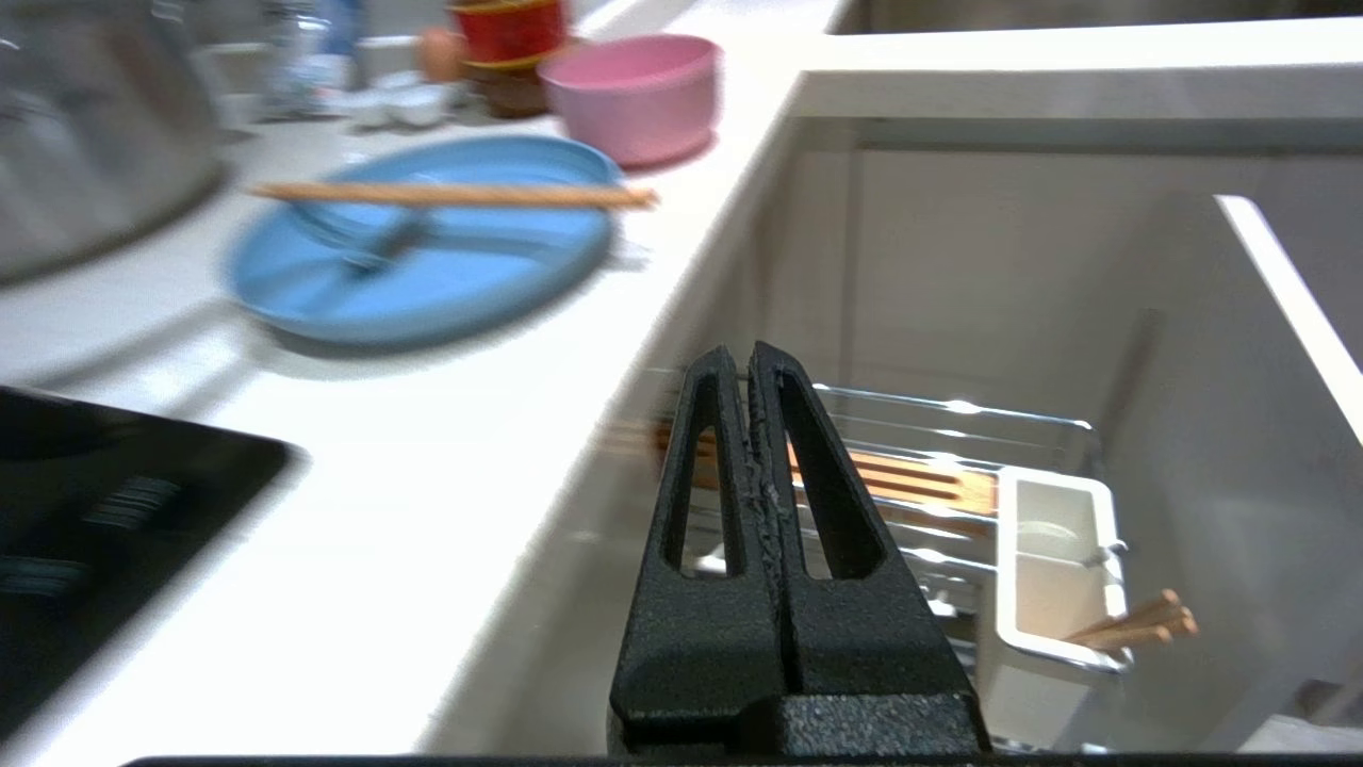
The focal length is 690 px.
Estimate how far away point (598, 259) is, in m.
0.339
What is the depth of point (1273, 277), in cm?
39.8
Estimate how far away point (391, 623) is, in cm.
19.0
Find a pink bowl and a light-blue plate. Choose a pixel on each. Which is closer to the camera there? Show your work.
Pink bowl: at (631, 86), depth ≈ 39.4 cm
Light-blue plate: at (490, 259), depth ≈ 33.6 cm
Compare the depths: 33.6 < 39.4
Closer: light-blue plate
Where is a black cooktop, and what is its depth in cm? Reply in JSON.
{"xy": [125, 483], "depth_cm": 24.0}
